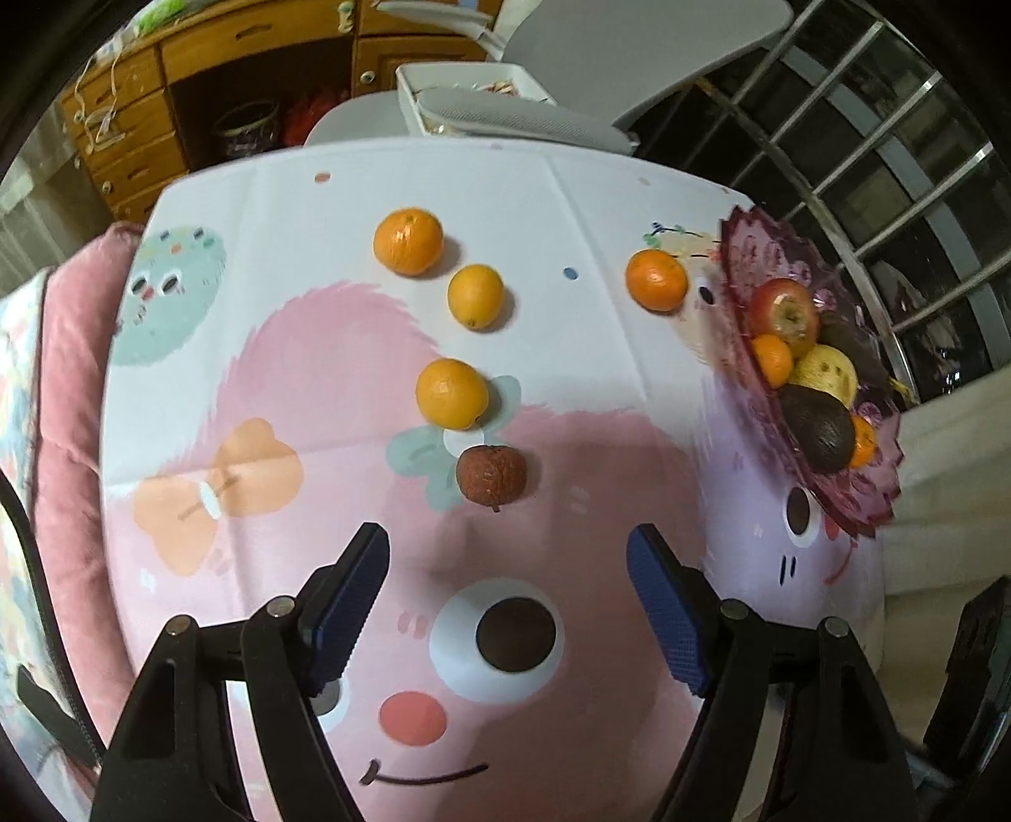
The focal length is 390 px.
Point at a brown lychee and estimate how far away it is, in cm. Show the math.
Position in the image: (490, 473)
Edge pixels: (456, 478), (528, 478)
Size in the image = 528 - 456 = 72 px
True size ~ 3.3 cm
Distance from the camera = focal length * true size / size in the image = 390 * 3.3 / 72 = 17.9 cm
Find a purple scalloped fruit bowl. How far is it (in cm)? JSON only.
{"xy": [746, 253], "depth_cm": 24.9}
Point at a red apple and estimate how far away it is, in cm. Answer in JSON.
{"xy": [783, 313], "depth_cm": 22.8}
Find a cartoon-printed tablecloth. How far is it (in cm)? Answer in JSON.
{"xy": [315, 304], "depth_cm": 19.7}
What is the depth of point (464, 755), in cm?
15.0
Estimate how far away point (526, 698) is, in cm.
16.7
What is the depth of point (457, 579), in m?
0.177
